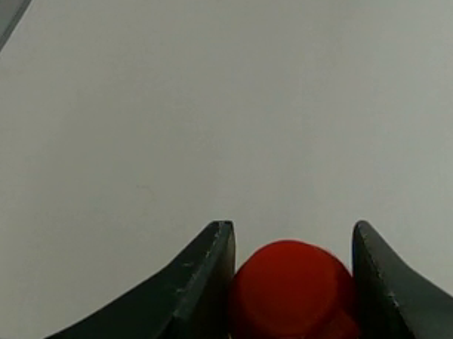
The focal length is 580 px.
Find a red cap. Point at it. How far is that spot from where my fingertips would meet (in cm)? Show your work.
Where the fingertips would meet: pixel (289, 236), depth ≈ 14.9 cm
Red cap: pixel (293, 323), depth ≈ 11.8 cm
Ahead = object depth - fingertip depth = 11.8 - 14.9 = -3.1 cm
Right of the fingertips ≈ 0.1 cm
Down from the fingertips ≈ 1.4 cm
Straight-line distance = √(ahead² + right² + down²) = √((-3.1)² + 0.1² + 1.4²) = 3.4 cm
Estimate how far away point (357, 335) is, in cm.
12.4
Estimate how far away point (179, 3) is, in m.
0.448
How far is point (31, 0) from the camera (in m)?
0.473
